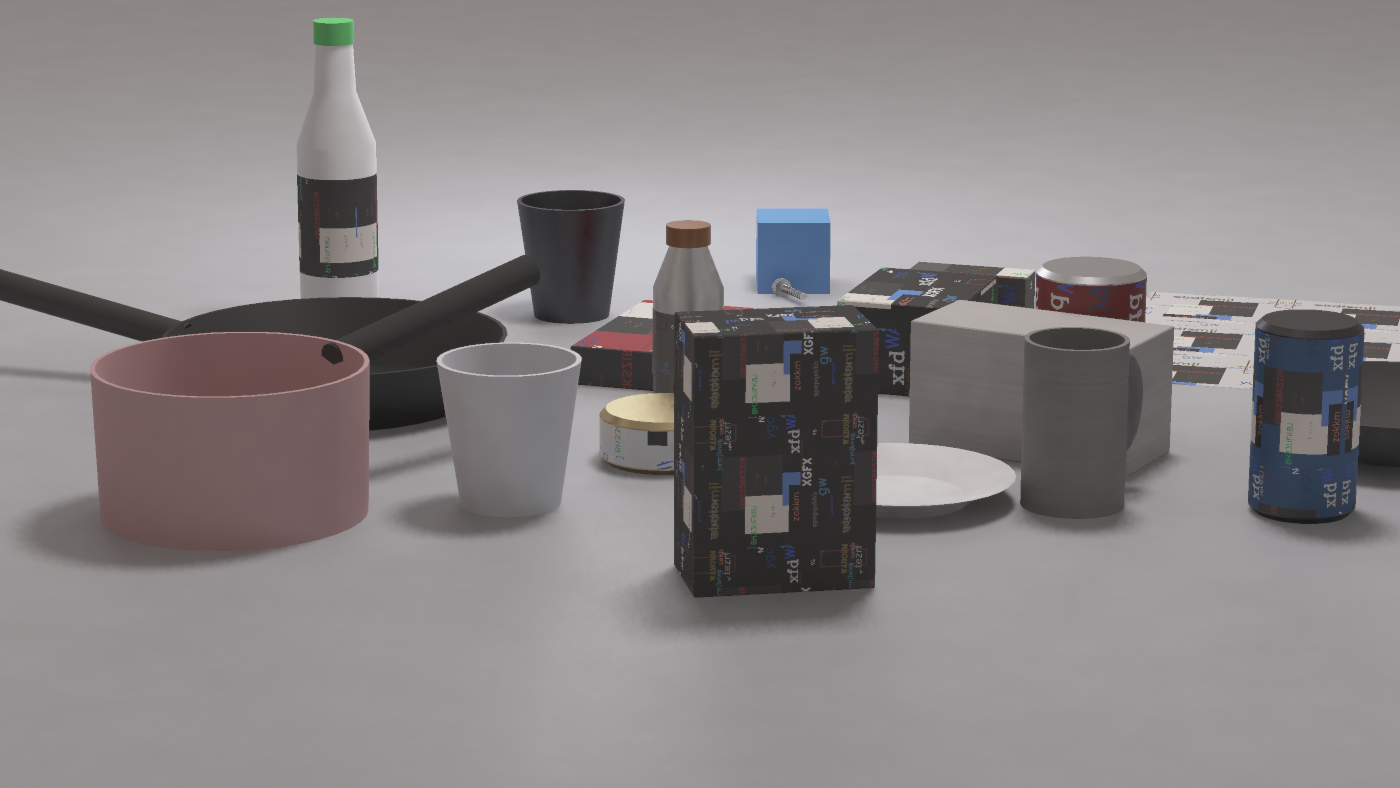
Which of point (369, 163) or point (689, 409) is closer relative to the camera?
point (689, 409)

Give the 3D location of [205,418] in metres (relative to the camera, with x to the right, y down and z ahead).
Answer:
(-0.292, 0.014, 2.042)

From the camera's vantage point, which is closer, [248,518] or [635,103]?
[248,518]

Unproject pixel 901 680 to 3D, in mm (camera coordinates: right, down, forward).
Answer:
(107, 152, 1839)

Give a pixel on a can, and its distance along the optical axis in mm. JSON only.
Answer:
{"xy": [1305, 416], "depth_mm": 2105}

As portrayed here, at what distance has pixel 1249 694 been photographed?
1818 mm

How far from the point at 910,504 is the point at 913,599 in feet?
0.596

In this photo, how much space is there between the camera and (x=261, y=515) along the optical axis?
2.063 m

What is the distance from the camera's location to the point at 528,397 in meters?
2.108

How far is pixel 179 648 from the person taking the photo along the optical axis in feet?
6.193

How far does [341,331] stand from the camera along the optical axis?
2.519 m

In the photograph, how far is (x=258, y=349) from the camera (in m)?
2.203

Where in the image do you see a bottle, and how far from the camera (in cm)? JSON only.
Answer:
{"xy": [336, 176], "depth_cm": 259.6}

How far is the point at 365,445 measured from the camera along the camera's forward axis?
212.3 cm

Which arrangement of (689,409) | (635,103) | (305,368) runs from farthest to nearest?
1. (635,103)
2. (305,368)
3. (689,409)

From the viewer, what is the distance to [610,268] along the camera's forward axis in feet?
8.689

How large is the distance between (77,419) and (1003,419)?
631 millimetres

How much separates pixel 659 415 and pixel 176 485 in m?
0.340

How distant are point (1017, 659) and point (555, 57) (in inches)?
85.01
